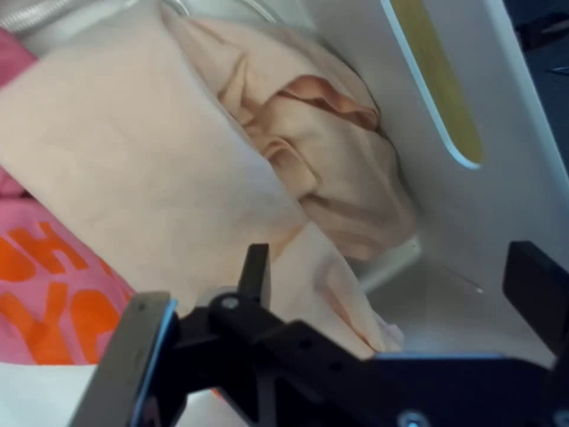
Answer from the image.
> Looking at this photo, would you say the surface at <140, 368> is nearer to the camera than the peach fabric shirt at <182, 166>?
yes
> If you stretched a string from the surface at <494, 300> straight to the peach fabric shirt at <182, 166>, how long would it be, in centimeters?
My estimate is 18.7 centimeters.
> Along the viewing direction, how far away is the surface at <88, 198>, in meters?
Around 0.214 meters.
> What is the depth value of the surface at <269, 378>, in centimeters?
I'd estimate 9.3 centimeters.
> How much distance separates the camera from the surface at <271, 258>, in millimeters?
The depth is 217 millimeters.
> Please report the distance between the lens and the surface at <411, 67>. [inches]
About 8.2 inches from the camera.
